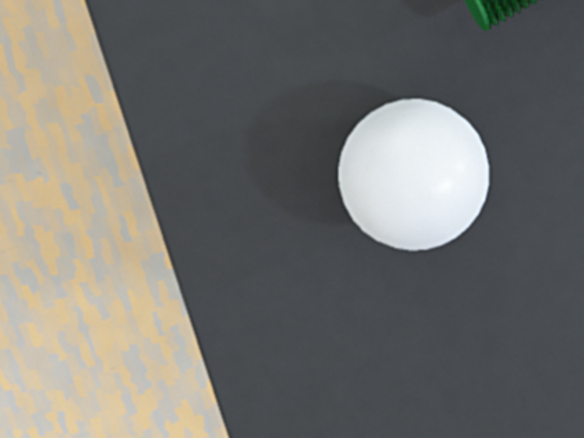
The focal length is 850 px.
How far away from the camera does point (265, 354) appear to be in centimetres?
37.1

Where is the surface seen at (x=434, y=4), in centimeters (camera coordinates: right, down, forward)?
(5.6, -8.4, 33.3)

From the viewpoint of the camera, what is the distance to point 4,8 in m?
0.984

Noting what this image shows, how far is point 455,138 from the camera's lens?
0.982ft

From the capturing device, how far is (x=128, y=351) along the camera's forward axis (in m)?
1.101

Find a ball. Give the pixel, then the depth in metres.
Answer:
[413, 174], 0.294 metres

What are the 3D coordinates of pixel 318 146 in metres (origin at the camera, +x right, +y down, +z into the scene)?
(0.011, -0.029, 0.347)

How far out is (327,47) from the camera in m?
0.336

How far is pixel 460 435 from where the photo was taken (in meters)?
0.387

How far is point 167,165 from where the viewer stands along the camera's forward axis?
13.65 inches

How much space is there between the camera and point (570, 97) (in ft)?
1.132
